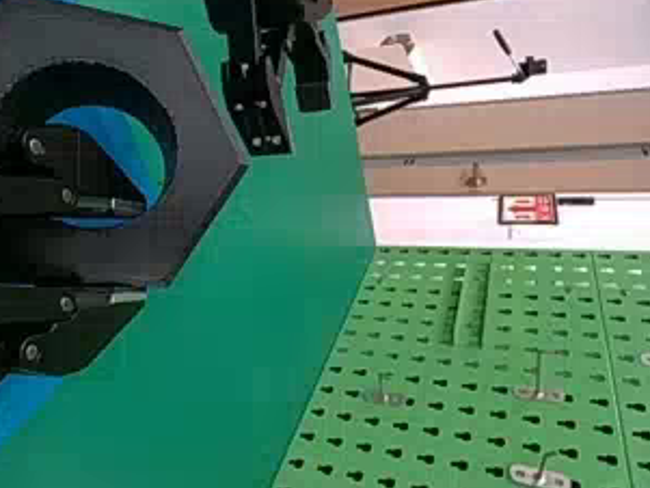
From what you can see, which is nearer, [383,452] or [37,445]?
[37,445]

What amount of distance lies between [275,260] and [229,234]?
0.415 ft

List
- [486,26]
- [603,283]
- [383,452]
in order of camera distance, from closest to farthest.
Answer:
[383,452], [603,283], [486,26]

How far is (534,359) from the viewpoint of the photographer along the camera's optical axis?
810 mm

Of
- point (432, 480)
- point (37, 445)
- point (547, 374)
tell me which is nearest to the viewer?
point (37, 445)

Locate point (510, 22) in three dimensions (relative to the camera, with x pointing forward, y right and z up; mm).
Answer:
(2752, 1106, 1317)

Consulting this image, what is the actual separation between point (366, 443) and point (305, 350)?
0.183 meters

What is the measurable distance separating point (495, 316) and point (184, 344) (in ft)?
2.084

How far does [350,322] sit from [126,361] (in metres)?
0.594

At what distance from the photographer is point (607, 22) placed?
261.1 cm

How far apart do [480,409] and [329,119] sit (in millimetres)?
613

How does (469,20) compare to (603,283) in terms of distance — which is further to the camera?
(469,20)

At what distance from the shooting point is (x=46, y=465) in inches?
14.81

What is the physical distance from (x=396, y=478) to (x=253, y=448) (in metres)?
0.216

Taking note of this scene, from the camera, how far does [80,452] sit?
0.405 m

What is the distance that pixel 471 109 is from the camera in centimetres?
271.4

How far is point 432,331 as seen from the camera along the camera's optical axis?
0.922m

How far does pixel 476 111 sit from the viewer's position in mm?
2711

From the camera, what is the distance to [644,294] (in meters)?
0.883

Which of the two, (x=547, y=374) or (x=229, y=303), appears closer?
(x=229, y=303)

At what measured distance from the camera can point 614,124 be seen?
2.487 meters

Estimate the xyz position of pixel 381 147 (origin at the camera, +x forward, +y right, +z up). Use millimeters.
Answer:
(2980, 360, 612)

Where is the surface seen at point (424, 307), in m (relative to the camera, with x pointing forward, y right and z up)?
(0.985, 0.211, -0.135)
